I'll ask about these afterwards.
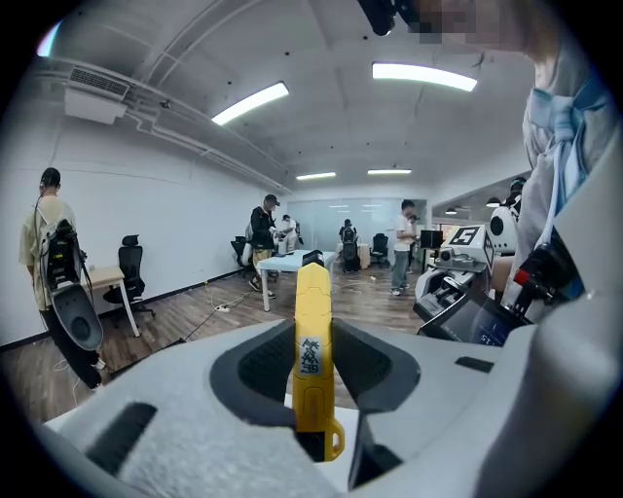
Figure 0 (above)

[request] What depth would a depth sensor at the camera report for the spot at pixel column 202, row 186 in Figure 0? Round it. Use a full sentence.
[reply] The distance from the camera to the spot at pixel column 202, row 186 in Figure 0 comes out to 261cm.
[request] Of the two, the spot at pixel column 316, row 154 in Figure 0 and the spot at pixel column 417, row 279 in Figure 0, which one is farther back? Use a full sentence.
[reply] Of the pair the spot at pixel column 316, row 154 in Figure 0 and the spot at pixel column 417, row 279 in Figure 0, the one farther out is the spot at pixel column 316, row 154 in Figure 0.
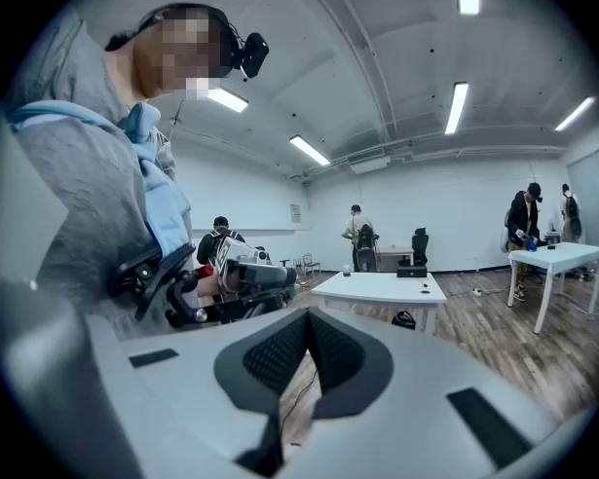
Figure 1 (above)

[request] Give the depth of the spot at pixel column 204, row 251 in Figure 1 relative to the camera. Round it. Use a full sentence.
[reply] The z-distance from the camera to the spot at pixel column 204, row 251 in Figure 1 is 150cm.
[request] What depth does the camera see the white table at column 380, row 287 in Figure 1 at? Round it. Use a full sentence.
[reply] The photo places the white table at column 380, row 287 in Figure 1 at a depth of 95cm.
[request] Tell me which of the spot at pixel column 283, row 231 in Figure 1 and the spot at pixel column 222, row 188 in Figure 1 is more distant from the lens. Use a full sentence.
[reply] Given the spot at pixel column 283, row 231 in Figure 1 and the spot at pixel column 222, row 188 in Figure 1, the farther one from the lens is the spot at pixel column 283, row 231 in Figure 1.
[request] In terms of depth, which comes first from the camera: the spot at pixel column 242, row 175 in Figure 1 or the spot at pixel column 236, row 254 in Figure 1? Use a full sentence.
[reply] Of the spot at pixel column 242, row 175 in Figure 1 and the spot at pixel column 236, row 254 in Figure 1, nearest the camera position is the spot at pixel column 236, row 254 in Figure 1.
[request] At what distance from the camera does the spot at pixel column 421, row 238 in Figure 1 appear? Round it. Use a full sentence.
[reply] The camera is separated from the spot at pixel column 421, row 238 in Figure 1 by 268cm.
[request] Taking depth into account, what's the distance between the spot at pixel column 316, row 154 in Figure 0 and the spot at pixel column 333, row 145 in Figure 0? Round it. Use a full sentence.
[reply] The actual distance between the spot at pixel column 316, row 154 in Figure 0 and the spot at pixel column 333, row 145 in Figure 0 is close to 67cm.
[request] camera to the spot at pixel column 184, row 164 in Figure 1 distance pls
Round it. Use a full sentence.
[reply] The spot at pixel column 184, row 164 in Figure 1 lies at roughly 203cm from the camera.
